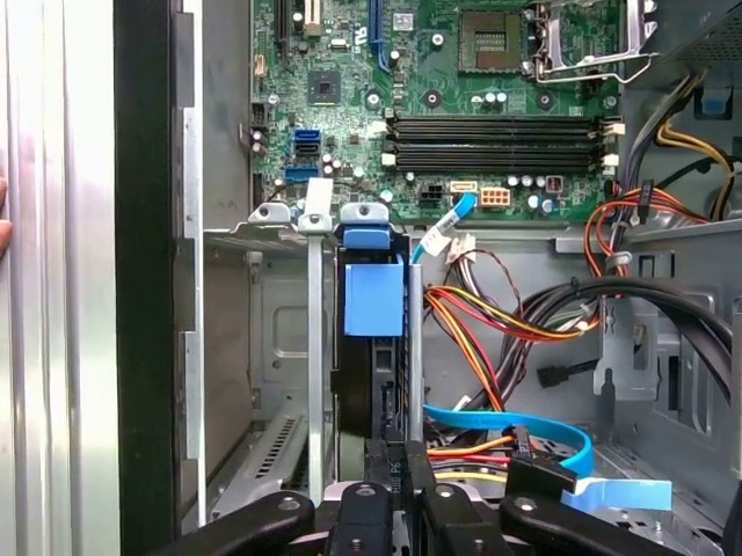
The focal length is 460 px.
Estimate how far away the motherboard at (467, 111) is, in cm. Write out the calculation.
Actual size: about 24.2 cm
Edge pixels: (252, 111), (619, 111)
Size in pixels = 619 - 252 = 367 px
Distance = focal length * actual size / size in pixels = 460 * 24.2 / 367 = 30.3 cm
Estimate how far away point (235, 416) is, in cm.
26.6
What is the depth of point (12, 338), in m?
0.326
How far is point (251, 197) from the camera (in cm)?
30.6
